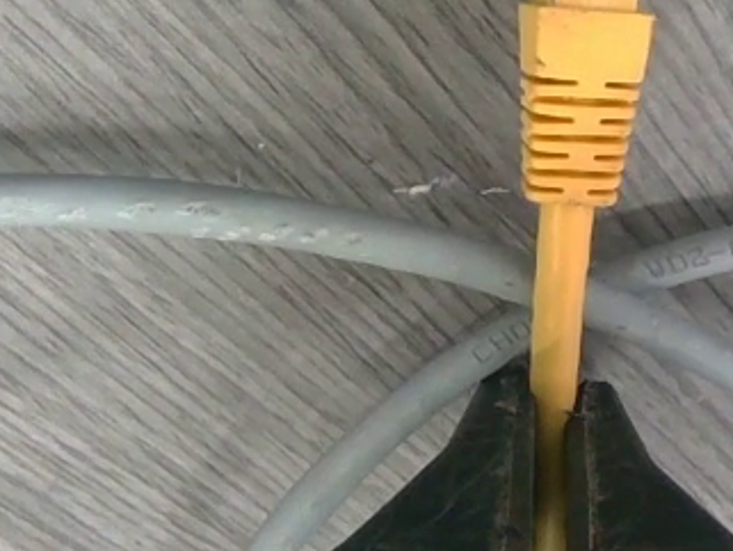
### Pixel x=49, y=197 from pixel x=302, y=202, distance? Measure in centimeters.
3.1

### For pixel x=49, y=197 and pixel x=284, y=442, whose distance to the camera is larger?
pixel x=284, y=442

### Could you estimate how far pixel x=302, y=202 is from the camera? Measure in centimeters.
13.5

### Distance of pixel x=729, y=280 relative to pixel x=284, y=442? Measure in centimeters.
7.2

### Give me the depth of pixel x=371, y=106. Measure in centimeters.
12.9

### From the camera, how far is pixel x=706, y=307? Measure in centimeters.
14.4

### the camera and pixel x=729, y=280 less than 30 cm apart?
Yes

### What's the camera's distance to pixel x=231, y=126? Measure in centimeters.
13.1

